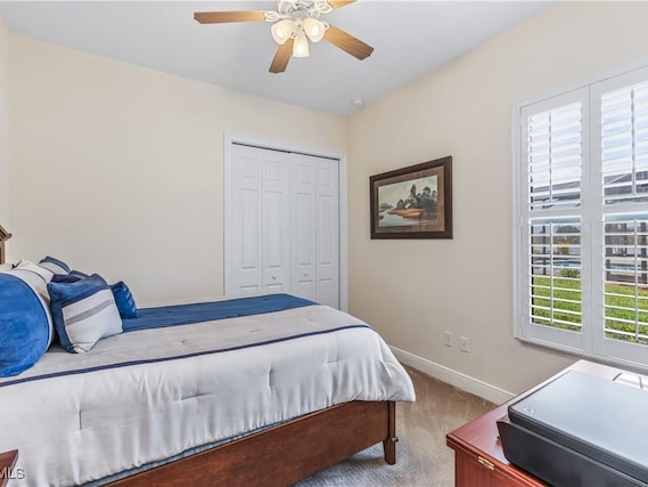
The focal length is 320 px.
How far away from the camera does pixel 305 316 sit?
1.89m

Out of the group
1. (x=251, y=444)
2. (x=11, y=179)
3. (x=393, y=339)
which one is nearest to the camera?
(x=251, y=444)

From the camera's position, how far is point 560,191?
6.94ft

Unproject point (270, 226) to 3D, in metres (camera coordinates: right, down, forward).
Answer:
(-0.59, -0.19, 3.45)

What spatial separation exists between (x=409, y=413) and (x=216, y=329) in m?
1.53

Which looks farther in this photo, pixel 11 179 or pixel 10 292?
pixel 11 179

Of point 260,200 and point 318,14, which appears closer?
point 318,14

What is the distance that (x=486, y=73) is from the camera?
251 centimetres

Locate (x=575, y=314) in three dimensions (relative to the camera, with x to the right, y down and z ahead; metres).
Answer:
(1.55, 0.44, 2.04)

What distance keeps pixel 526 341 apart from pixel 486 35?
2.24 meters

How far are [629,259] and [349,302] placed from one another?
8.52 feet

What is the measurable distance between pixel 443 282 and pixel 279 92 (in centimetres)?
244

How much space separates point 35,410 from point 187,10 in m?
2.34

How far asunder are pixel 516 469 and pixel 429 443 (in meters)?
1.40

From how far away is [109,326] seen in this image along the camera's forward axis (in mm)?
1435

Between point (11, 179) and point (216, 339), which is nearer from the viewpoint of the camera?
point (216, 339)

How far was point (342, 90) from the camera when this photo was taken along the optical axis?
324 cm

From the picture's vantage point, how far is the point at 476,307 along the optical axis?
8.50 ft

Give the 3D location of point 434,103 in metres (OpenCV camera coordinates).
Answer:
(0.98, -1.25, 2.89)

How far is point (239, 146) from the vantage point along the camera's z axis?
3240 mm

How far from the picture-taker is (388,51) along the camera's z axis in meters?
2.58

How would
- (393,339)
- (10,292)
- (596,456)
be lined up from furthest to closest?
1. (393,339)
2. (10,292)
3. (596,456)

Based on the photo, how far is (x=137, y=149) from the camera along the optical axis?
2.68 meters
